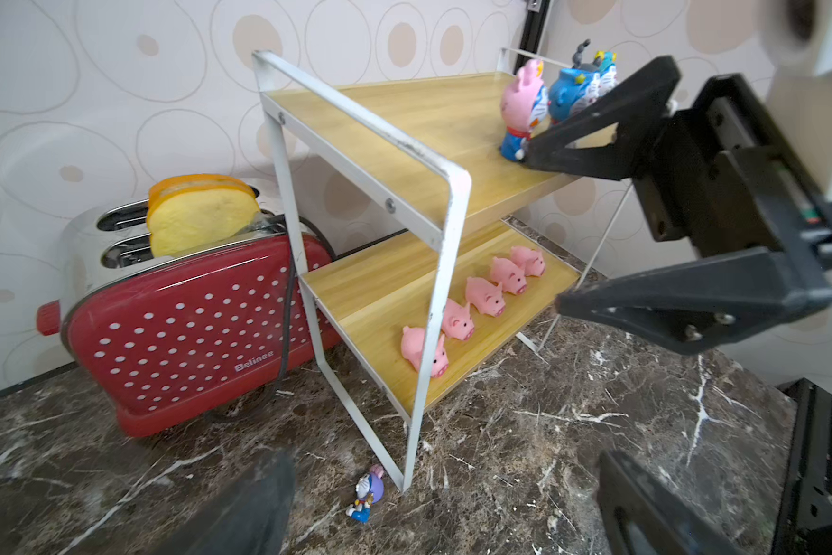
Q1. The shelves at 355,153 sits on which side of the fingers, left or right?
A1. Left for the shelves at 355,153.

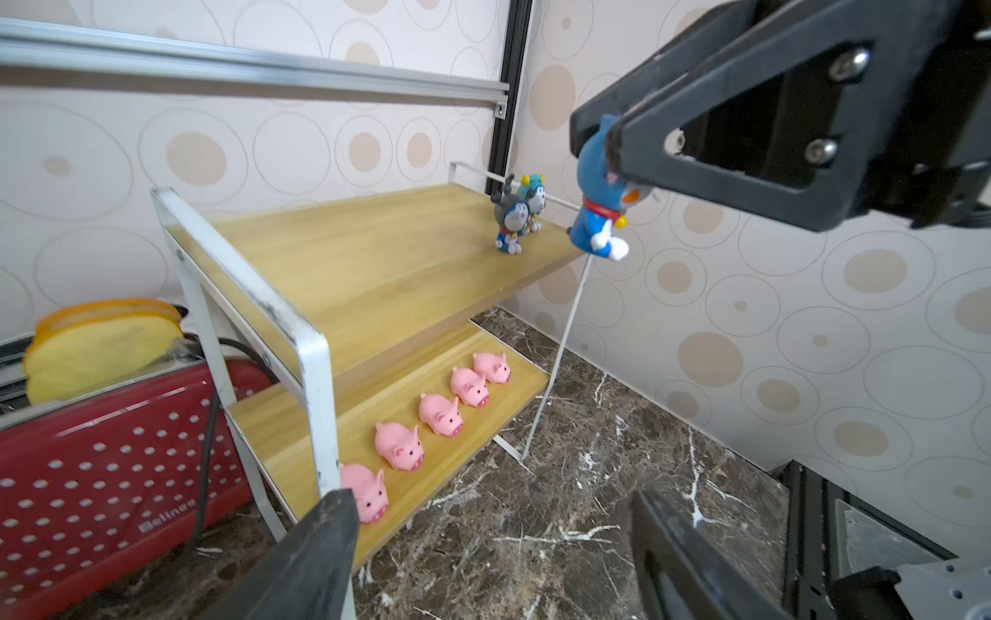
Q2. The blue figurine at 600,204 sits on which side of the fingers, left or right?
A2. Right for the blue figurine at 600,204.

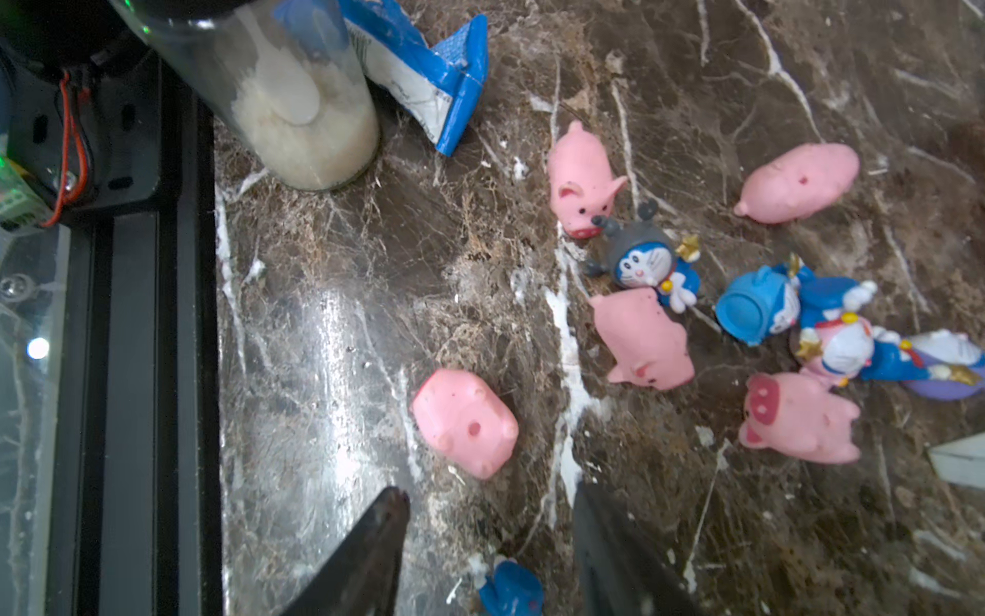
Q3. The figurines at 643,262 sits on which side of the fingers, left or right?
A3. Right for the figurines at 643,262.

